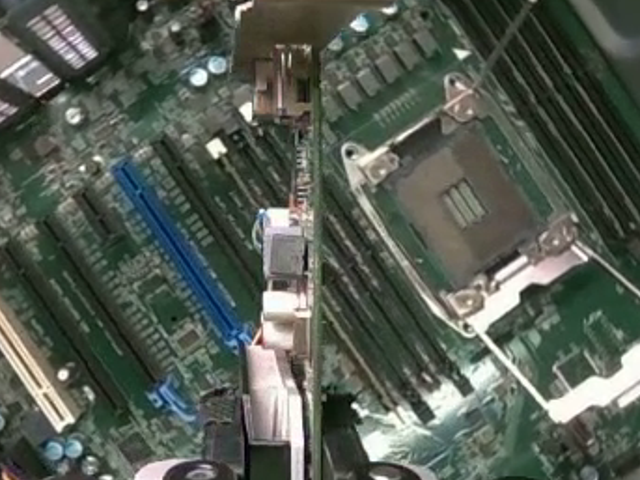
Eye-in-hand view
Estimate how far the spot at [570, 75] lies from the spot at [36, 122] in the physical scene.
Answer: about 0.238m
The spot at [47, 6] or the spot at [506, 83], which one's closer?
Answer: the spot at [47, 6]
Could you tell me how far apart the spot at [506, 83] and the spot at [387, 211] really are?
Answer: about 0.077m
need distance the spot at [236, 94] to the spot at [10, 191]
Answer: about 0.109m
Depth estimate for the spot at [36, 122], please.
Answer: about 0.311m
What is the distance between the camera and the spot at [387, 211]?
Answer: about 0.331m
